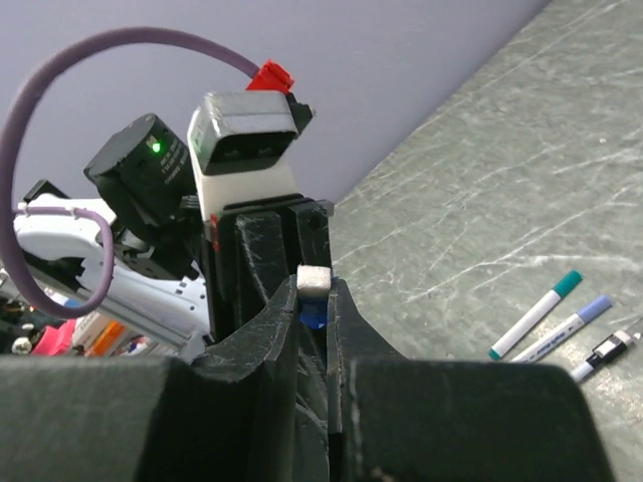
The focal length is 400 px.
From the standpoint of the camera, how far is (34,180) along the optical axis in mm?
610

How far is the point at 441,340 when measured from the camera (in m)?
0.458

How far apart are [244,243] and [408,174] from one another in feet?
1.752

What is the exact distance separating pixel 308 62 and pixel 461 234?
391 mm

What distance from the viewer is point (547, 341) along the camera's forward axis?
375 mm

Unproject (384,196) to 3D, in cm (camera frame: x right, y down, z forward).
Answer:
(9.6, -7.5, 69.2)

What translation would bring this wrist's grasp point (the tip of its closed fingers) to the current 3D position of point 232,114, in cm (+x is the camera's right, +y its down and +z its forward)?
(-3.8, -7.4, 2.6)

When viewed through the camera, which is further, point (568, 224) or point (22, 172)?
point (22, 172)

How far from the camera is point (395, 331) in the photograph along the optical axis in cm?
50.7

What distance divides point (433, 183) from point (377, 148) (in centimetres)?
19.2

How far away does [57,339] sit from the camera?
1.204m

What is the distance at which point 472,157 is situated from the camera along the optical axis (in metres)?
0.609

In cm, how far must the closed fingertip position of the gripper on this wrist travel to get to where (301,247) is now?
6.6

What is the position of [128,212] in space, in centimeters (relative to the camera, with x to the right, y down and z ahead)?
(-13.4, -1.8, 26.2)

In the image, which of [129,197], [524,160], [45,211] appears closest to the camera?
[129,197]

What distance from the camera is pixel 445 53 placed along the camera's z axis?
0.744 metres

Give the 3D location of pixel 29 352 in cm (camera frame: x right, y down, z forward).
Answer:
(-91.1, 34.7, 118.7)

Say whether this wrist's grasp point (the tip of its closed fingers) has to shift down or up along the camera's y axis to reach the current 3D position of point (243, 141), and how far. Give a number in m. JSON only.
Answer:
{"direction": "up", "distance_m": 0.063}

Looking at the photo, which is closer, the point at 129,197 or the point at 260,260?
the point at 260,260

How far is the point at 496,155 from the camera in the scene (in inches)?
22.78

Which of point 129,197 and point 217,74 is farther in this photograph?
point 217,74

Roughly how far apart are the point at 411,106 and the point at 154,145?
2.048 feet

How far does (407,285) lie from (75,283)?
41.3 cm

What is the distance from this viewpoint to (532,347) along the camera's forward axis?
37.9cm

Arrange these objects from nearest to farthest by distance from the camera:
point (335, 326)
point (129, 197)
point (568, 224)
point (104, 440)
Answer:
point (104, 440) < point (335, 326) < point (129, 197) < point (568, 224)

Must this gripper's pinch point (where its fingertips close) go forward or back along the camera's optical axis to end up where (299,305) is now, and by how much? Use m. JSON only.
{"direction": "back", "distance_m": 0.039}

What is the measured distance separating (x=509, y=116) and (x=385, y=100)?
0.233 metres
